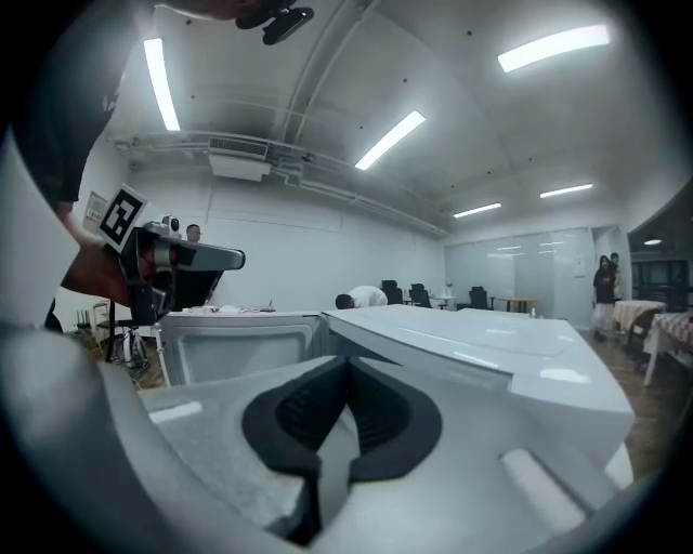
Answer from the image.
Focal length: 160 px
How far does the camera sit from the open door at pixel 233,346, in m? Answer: It's roughly 0.28 metres from the lens.
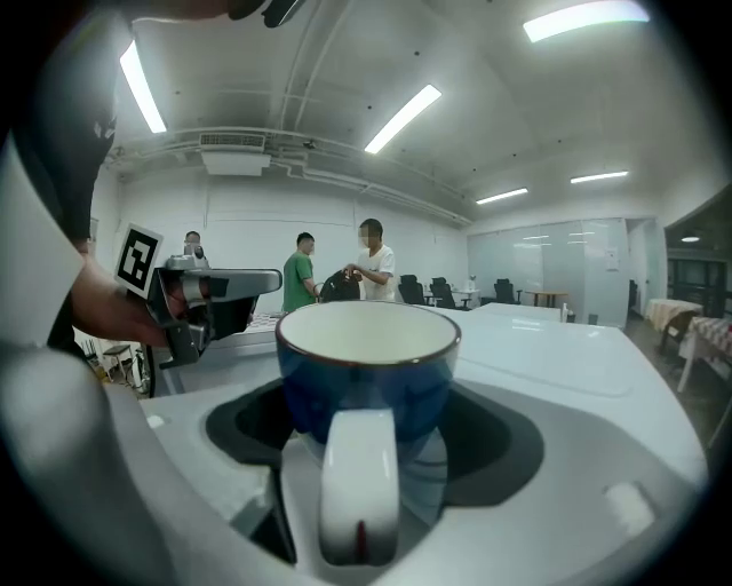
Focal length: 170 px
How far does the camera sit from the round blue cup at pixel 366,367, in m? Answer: It's roughly 0.05 metres from the lens.
